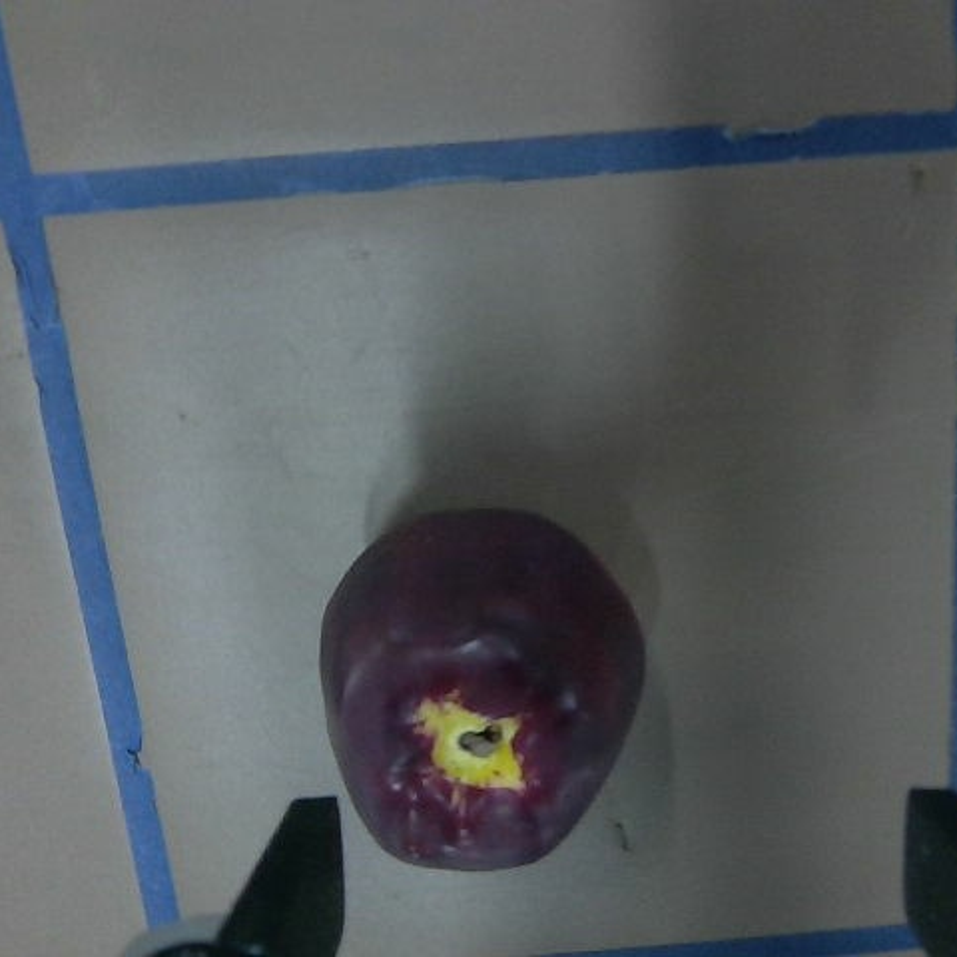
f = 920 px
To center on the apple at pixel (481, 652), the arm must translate left.
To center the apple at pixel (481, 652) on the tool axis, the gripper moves 1.0 inches to the left and 0.8 inches up.
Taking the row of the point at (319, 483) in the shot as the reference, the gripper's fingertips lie below it.
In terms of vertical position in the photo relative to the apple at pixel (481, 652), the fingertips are further down.
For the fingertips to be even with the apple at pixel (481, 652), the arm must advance 1.0 inches.
